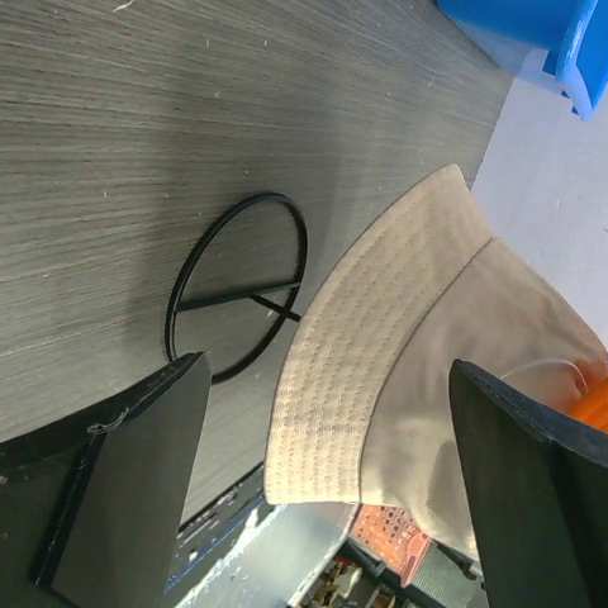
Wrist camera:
<question>Horizontally in the image, which side of the blue bin @ 564,44 is the gripper on?</question>
<answer>Left</answer>
<question>Advancing 7.9 inches: do the gripper fingertips pass the blue bin @ 564,44? Write 1 for yes and 0 for no.</question>
<answer>0</answer>
